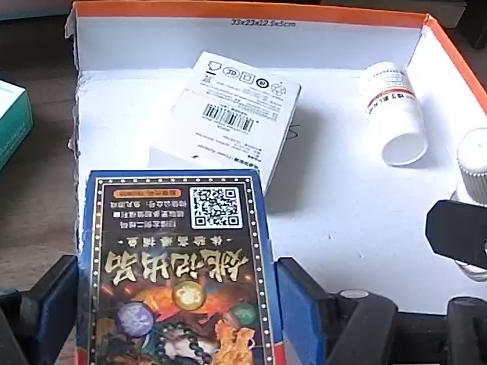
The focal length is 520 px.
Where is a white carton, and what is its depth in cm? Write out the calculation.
Position in the image: (244, 106)
Opposite edges: (172, 106), (283, 143)
Apparent span = √((283 − 172)² + (143 − 106)²) = 117 px
Physical span ≈ 5.8 cm
Distance = focal length × physical span / apparent span = 520 × 5.8 / 117 = 25.8 cm
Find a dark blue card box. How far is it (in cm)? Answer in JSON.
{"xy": [178, 232], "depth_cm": 15.0}
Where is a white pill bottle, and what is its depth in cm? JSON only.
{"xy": [393, 113], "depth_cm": 26.7}
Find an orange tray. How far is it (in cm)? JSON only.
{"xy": [459, 64], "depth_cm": 27.8}
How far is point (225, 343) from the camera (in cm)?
12.9
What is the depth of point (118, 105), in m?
0.290
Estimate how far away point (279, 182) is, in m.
0.264
